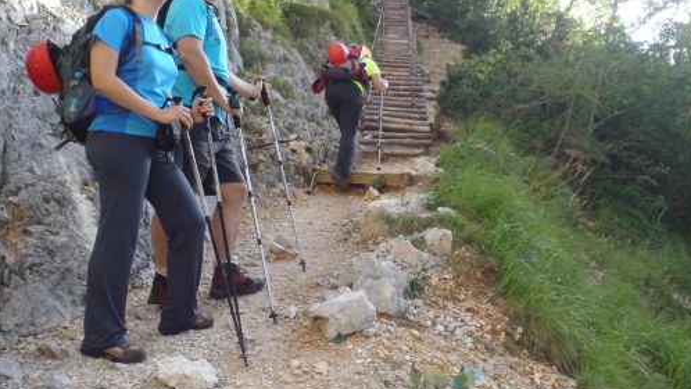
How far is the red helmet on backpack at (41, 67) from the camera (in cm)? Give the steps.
Endpoints: (42, 39), (43, 93)
Physical span ≈ 30.4 cm
Span in the image = √((43 - 42)² + (93 - 39)²) = 54 px
Focal length ≈ 570 px
Distance from the camera = focal length · physical span / span in the image = 570 · 30.4 / 54 = 320.9 cm
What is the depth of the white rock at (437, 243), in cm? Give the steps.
Endpoints: (423, 238), (453, 238)
Physical span ≈ 28.8 cm
Span in the image = 453 - 423 = 30 px
Distance from the camera = focal length · physical span / span in the image = 570 · 28.8 / 30 = 547.2 cm
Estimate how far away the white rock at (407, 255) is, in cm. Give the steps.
Endpoints: (390, 245), (430, 262)
Physical span ≈ 39.9 cm
Span in the image = √((430 - 390)² + (262 - 245)²) = 43 px
Distance from the camera = focal length · physical span / span in the image = 570 · 39.9 / 43 = 528.9 cm
